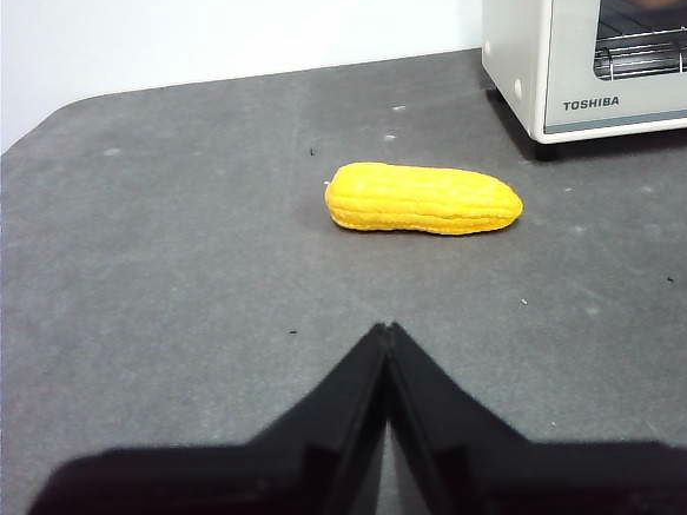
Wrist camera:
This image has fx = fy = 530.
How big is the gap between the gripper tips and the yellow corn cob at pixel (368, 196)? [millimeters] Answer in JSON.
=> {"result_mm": 245}
